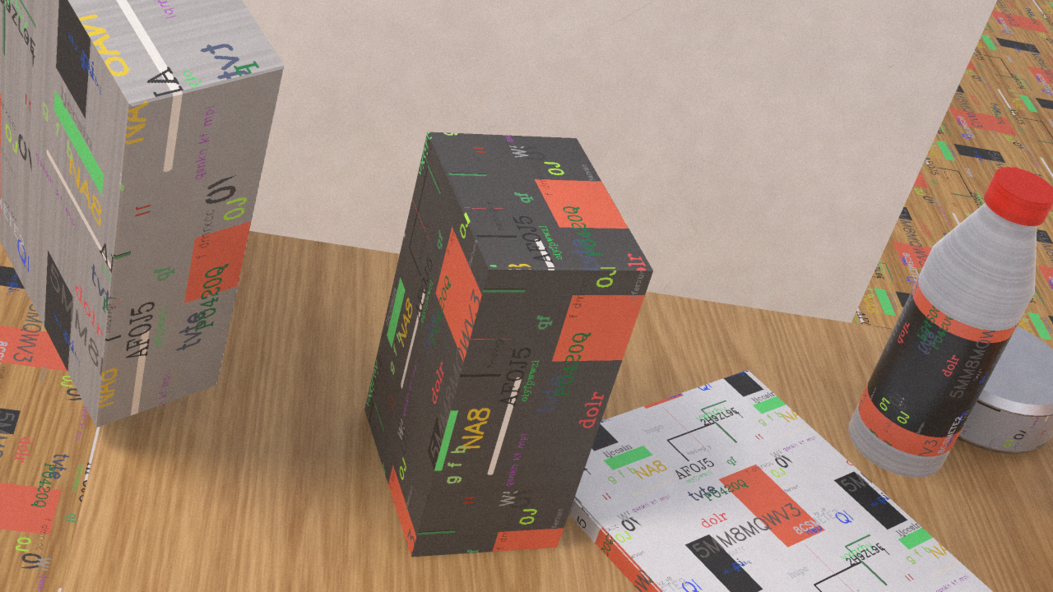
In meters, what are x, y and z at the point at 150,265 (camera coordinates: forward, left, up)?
(0.582, 0.143, 0.012)

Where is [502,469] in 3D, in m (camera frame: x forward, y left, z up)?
(0.643, 0.010, -0.073)

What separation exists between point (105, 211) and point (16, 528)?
115.3 centimetres

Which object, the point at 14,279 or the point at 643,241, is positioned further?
the point at 14,279

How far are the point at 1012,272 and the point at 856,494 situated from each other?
131 mm

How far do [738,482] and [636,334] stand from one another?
0.12 metres

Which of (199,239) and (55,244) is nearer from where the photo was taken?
(199,239)

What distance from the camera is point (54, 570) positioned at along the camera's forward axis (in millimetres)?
1576

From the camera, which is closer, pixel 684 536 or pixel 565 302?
pixel 565 302

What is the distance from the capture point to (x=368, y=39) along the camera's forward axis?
1.16 m

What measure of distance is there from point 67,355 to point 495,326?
20.1cm

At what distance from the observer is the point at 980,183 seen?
2760mm

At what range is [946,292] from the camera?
730 millimetres

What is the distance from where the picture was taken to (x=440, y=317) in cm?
62.4

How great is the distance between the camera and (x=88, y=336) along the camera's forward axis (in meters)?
0.63

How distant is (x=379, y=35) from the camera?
3.805 feet

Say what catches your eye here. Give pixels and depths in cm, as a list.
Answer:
- bottle (953, 330): 73.5 cm

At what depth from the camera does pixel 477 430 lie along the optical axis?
24.57 inches
